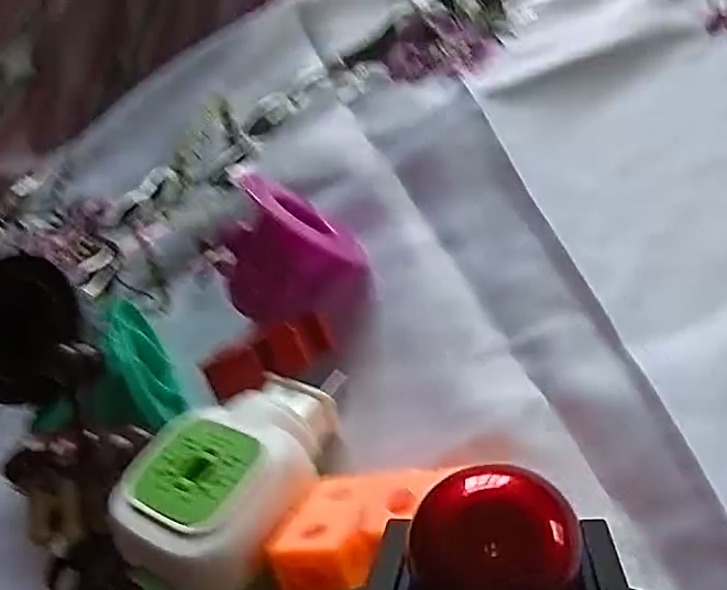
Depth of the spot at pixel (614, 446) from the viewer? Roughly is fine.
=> around 18cm
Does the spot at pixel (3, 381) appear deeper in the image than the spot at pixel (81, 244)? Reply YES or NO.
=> NO
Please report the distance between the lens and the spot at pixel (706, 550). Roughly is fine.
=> around 15cm
